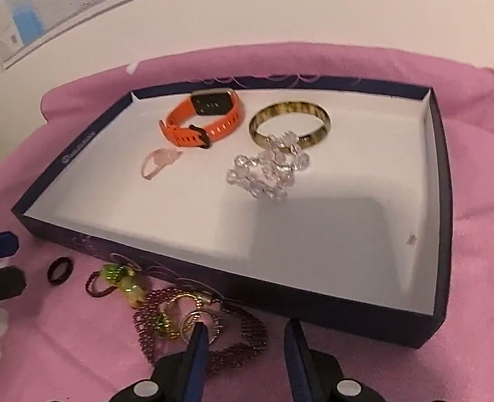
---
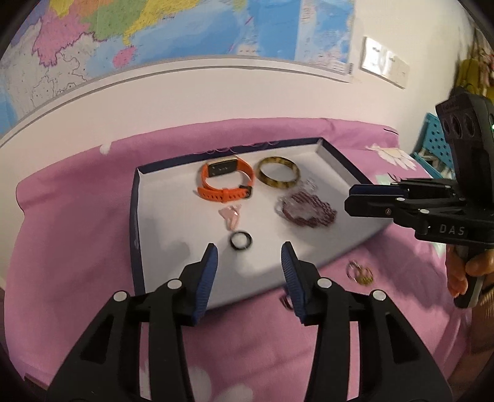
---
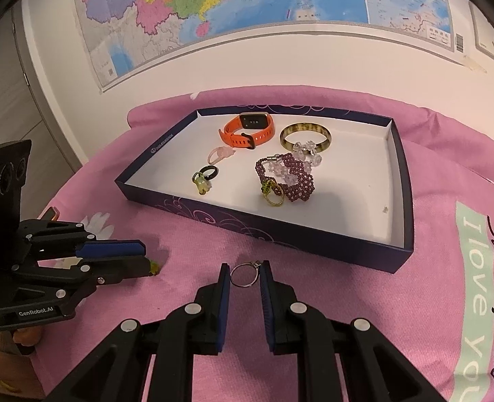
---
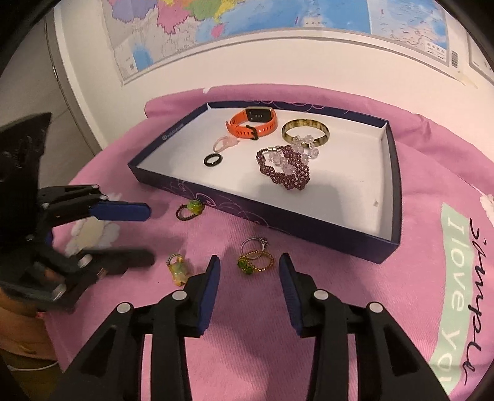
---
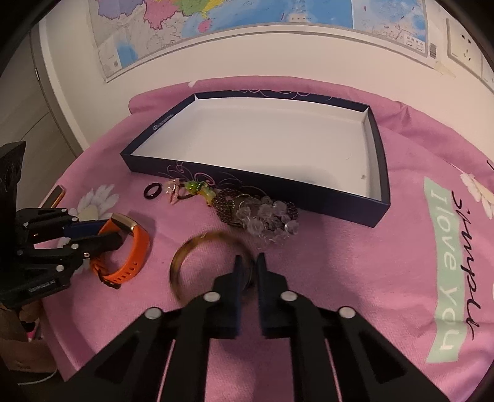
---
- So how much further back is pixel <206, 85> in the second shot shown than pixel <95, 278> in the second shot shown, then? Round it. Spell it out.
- Twelve centimetres.
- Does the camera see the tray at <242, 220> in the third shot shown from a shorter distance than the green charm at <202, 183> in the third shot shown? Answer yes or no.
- Yes.
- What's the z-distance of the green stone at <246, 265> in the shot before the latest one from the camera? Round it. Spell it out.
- Thirteen centimetres.
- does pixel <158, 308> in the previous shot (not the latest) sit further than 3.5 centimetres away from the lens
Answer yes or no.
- Yes.
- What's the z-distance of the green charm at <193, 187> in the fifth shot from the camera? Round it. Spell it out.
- Seventeen centimetres.
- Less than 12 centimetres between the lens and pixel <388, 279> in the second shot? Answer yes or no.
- No.
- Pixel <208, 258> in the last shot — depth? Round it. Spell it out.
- Fourteen centimetres.
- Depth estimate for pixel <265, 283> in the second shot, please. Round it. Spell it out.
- Sixteen centimetres.
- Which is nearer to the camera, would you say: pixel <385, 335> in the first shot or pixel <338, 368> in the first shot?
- Pixel <338, 368> in the first shot.
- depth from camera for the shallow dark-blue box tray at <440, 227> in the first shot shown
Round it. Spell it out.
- Thirteen centimetres.
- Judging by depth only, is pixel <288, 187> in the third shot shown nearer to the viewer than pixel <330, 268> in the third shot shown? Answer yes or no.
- No.
